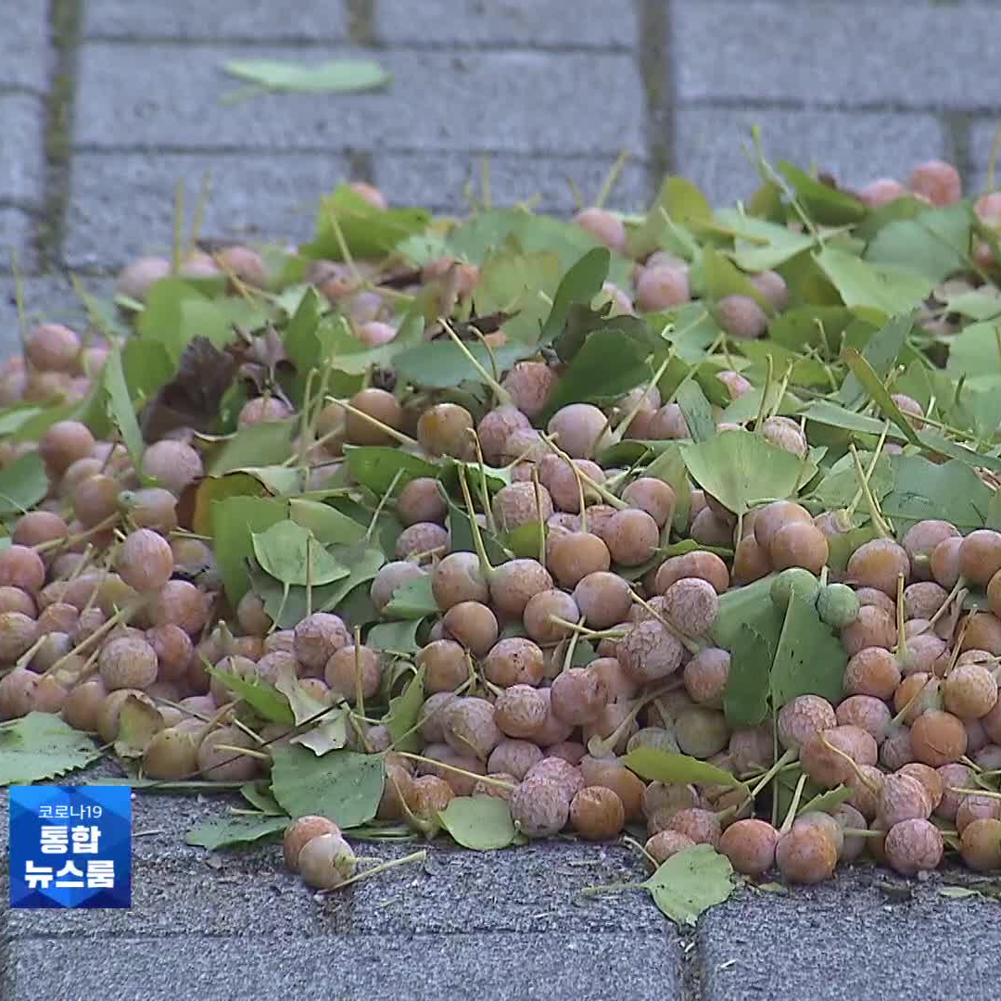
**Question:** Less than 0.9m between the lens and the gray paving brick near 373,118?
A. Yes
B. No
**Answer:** B. No

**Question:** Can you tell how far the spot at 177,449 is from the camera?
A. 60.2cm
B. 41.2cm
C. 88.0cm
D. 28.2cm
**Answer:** C. 88.0cm

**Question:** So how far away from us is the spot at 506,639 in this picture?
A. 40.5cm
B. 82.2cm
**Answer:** B. 82.2cm

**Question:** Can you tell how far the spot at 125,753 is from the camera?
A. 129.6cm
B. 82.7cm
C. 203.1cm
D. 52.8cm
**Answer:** B. 82.7cm

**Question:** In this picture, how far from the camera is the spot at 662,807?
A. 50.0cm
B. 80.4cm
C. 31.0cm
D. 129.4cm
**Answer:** B. 80.4cm

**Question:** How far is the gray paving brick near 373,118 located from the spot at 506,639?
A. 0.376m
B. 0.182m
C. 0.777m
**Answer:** A. 0.376m

